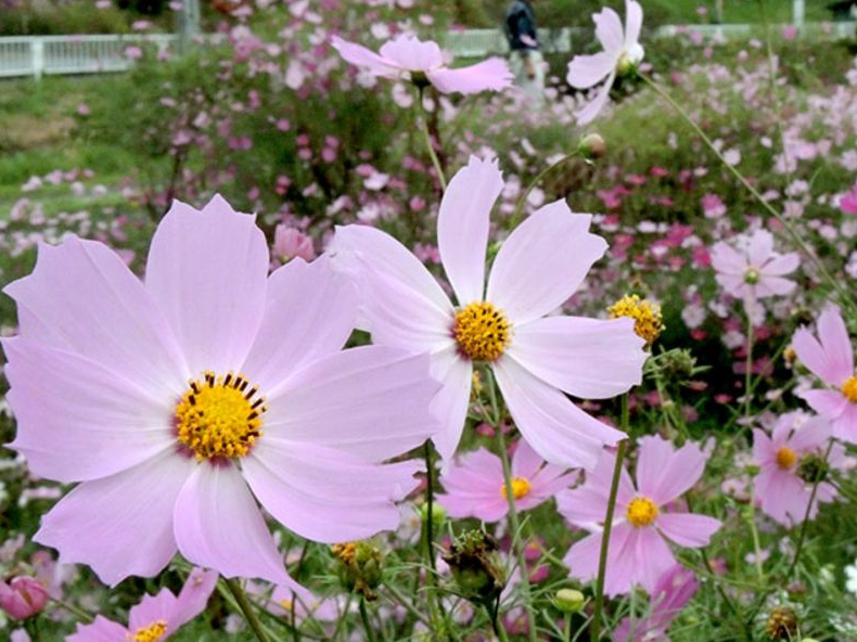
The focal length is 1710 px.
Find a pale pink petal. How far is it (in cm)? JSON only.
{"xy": [98, 315], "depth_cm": 32.1}
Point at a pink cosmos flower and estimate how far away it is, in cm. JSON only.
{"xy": [204, 401], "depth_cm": 32.2}
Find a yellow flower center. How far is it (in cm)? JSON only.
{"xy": [219, 416], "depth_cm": 32.2}
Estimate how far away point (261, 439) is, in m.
0.323
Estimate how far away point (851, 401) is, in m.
0.381
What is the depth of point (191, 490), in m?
0.321
